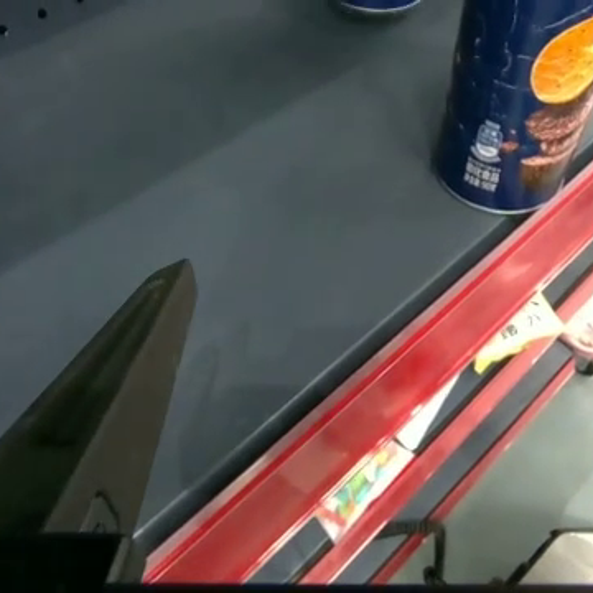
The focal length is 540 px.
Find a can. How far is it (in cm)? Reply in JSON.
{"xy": [534, 46], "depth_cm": 19.8}
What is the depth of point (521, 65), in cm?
20.5
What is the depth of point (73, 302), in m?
0.24
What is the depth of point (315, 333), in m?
0.23
